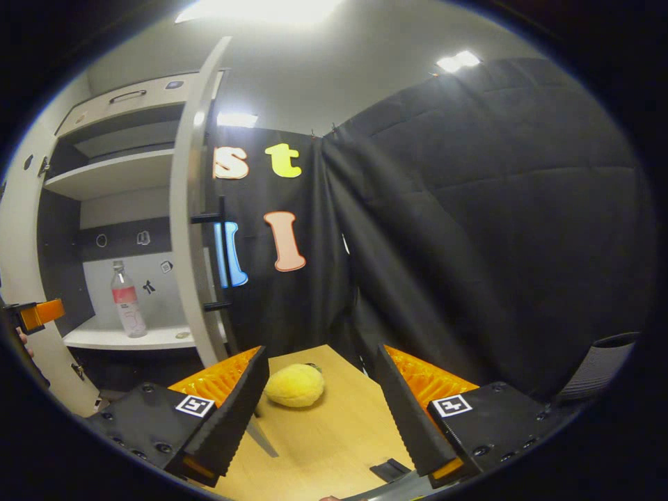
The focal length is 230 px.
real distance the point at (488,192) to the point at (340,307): 87.0 cm
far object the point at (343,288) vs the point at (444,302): the point at (343,288)
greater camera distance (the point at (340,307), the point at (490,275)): the point at (340,307)
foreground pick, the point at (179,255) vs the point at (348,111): the point at (179,255)
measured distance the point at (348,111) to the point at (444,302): 146.3 cm
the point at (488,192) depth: 53.7 cm
